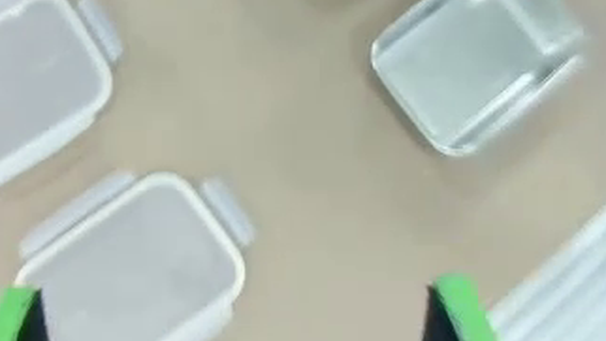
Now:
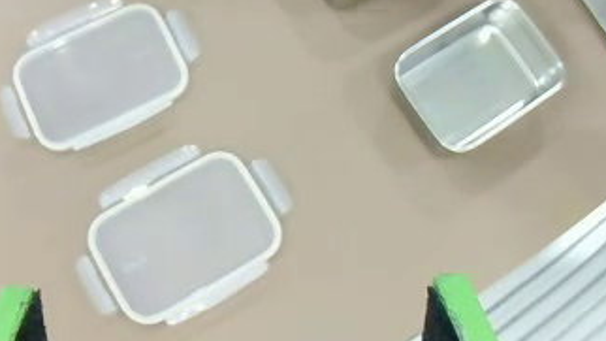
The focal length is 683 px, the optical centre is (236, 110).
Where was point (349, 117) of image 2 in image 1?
[317, 115]
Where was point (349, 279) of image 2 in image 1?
[330, 316]
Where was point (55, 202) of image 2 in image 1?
out of view
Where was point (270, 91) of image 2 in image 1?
[215, 90]
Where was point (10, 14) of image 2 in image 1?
out of view
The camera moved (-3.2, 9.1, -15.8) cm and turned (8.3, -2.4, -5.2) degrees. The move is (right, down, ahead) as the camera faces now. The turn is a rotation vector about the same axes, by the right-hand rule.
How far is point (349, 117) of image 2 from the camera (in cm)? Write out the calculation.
Same point in image 1: (317, 115)
Lens distortion: small
With the camera's turn undone = (317, 115) rotated by (-8.3, 2.4, 5.2) degrees = (342, 224)
Parallax in y = 224 - 117 = 107 px
Pixels from centre = 224 - 110 = 114 px
Depth = (focal length * move down - pixels from centre * move ahead) / parallax = (683 * 9.1 - 114 * (-15.8)) / 107 = (6215.3 - (-1801.2)) / 107 = 8016.5 / 107 = 74.9 cm
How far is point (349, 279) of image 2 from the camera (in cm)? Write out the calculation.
Same point in image 1: (330, 316)
Lens distortion: too large to triangulate
Depth ≈ 70.0 cm
